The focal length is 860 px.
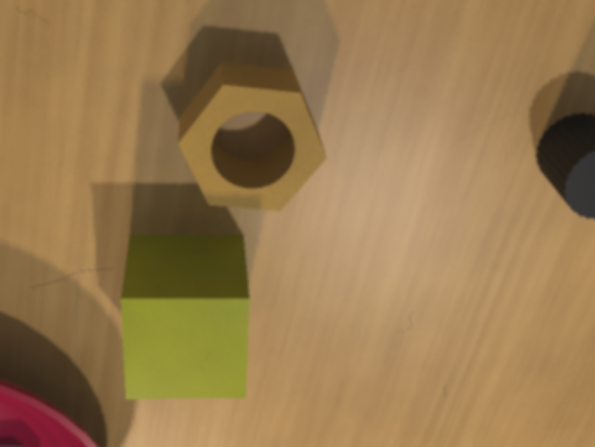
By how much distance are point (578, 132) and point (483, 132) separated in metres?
0.029

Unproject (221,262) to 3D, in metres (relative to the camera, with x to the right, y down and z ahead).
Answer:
(-0.024, 0.013, 0.274)

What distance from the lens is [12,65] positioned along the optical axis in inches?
10.00

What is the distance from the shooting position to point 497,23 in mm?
264

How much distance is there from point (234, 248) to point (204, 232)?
0.043 ft

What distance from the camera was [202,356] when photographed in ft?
0.871

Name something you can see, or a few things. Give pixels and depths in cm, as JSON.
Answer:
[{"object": "block", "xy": [185, 317], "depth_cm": 25.8}, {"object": "nut", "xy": [259, 174], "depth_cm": 26.8}, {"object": "cap", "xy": [591, 165], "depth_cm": 26.2}]

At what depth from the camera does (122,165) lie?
273 millimetres

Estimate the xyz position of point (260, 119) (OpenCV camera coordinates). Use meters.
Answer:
(-0.012, -0.033, 0.271)

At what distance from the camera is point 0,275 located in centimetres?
28.8

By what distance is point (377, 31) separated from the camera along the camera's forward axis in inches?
10.28

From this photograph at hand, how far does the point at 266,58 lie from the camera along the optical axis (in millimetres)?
261

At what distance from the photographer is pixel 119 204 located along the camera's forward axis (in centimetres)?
28.0
